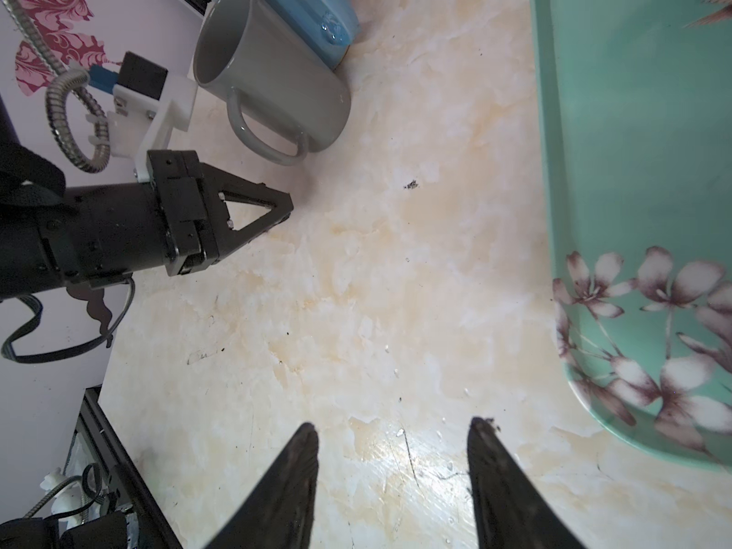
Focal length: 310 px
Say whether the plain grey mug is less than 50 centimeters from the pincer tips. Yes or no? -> yes
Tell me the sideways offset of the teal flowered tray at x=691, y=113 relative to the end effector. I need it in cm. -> 16.2 centimeters right
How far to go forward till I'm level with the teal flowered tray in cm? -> 11.5 centimeters
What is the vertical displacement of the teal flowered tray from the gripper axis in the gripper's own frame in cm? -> 7.9 centimeters up
